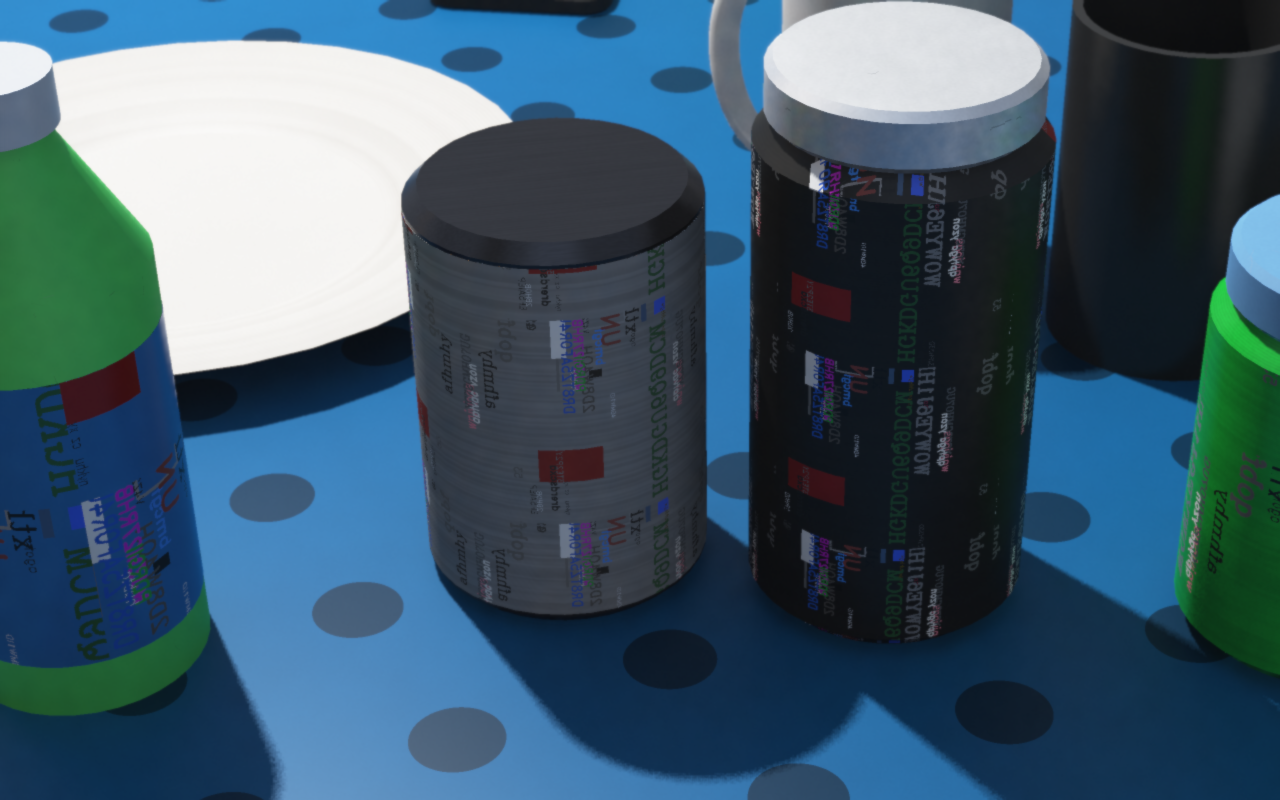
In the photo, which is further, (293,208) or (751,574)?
(293,208)

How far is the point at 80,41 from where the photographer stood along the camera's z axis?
0.904m

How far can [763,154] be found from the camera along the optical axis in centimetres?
52.3

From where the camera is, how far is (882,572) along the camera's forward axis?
55.7cm

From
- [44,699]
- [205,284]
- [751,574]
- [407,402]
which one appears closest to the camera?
[44,699]

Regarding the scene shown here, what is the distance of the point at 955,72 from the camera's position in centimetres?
51.3

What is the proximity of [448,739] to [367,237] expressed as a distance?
249mm

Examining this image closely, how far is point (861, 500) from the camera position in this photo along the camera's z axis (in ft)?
1.795

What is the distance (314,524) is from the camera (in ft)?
2.050

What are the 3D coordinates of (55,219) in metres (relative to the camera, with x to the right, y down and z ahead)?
(-0.128, -0.040, 0.504)

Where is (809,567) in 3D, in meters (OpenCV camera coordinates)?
(0.042, 0.041, 0.565)

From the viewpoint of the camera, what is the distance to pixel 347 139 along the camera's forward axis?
81.1 cm

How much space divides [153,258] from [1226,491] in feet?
0.843

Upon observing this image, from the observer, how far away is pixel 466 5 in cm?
92.1

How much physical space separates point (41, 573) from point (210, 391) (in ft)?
0.506

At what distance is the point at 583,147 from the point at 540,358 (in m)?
0.061

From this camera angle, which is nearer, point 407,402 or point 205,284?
point 407,402

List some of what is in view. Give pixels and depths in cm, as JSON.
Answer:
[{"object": "jar", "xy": [895, 315], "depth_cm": 51.8}]
